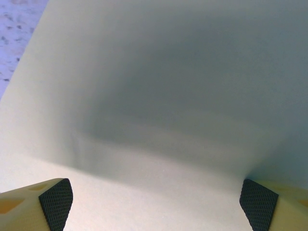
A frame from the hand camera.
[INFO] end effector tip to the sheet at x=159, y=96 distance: 1.8 in
